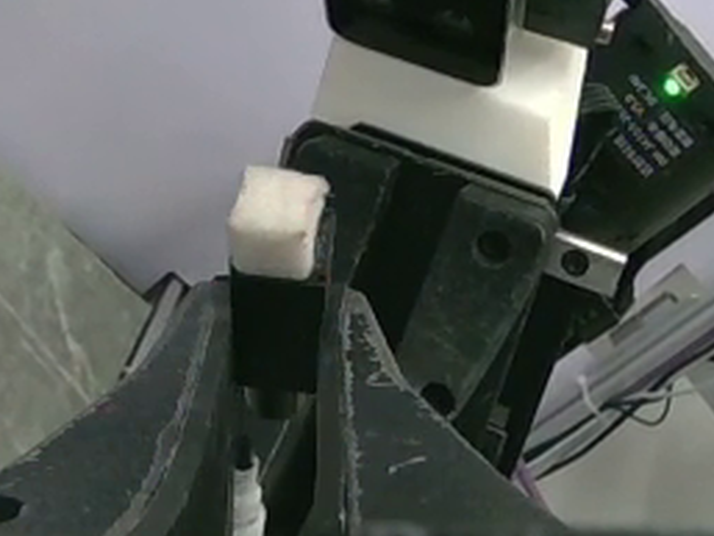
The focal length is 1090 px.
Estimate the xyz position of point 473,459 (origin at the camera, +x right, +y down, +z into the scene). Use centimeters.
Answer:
(0.9, 1.5, 9.0)

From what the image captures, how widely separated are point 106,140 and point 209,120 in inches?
3.23

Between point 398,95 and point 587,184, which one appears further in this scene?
point 587,184

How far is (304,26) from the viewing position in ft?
2.562

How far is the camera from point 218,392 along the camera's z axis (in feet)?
0.354

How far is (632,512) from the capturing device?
105.6 cm

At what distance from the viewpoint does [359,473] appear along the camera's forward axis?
0.282ft

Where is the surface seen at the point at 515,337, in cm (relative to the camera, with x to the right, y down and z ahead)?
(3.3, 1.4, 23.1)

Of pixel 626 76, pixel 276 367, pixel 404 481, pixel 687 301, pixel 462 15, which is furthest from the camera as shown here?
pixel 687 301

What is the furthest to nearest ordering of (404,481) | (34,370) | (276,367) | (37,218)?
(37,218)
(34,370)
(276,367)
(404,481)

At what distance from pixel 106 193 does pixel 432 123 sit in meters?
0.637

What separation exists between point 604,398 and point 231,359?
0.772 meters

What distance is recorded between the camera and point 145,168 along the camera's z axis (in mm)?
834

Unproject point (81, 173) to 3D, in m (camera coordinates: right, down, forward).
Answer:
(-0.214, -0.074, 0.838)

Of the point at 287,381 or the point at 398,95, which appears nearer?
the point at 287,381

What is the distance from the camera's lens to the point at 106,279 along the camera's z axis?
801 millimetres

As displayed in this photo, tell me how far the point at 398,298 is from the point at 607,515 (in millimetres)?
892

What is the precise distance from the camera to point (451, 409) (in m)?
0.219

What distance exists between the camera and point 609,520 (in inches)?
41.88

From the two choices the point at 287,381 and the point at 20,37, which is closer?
the point at 287,381

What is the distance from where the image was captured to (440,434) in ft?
0.313

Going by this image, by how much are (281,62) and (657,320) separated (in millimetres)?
349
